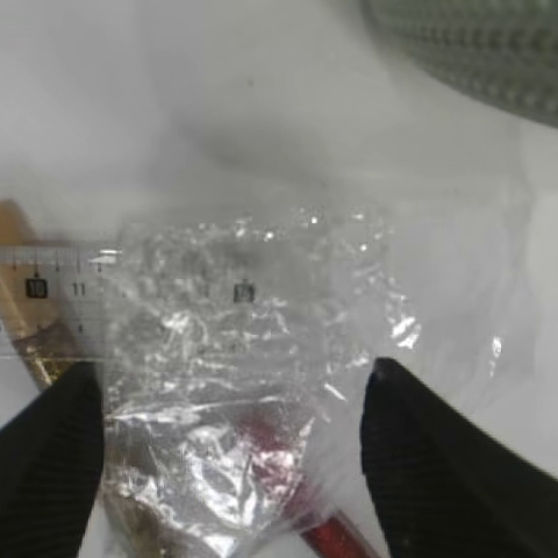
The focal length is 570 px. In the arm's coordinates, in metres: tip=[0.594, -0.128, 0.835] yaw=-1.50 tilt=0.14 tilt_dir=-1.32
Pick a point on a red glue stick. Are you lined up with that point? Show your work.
Red glue stick: pixel (327, 537)
Spot straight below the gripper: (215, 321)
Error right in the image ≈ 0.035 m
Error up in the image ≈ -0.083 m
Image right, in the arm's axes = (cos(yaw), sin(yaw)) = (cos(-1.50), sin(-1.50)) = (0.071, -0.997)
Image up, in the arm's axes = (-sin(yaw), cos(yaw)) = (0.997, 0.071)
Move = error right · image right + error up · image up = 0.035 · (0.071, -0.997) + (-0.083) · (0.997, 0.071) = (-0.080, -0.041) m
New position = tip + move = (0.594, -0.128) + (-0.080, -0.041) = (0.514, -0.169) m
Distance to move = √((-0.080)² + (-0.041)²) = 0.090 m
Lined up (within 0.02 m)? 0.090 ≥ 0.02, so no
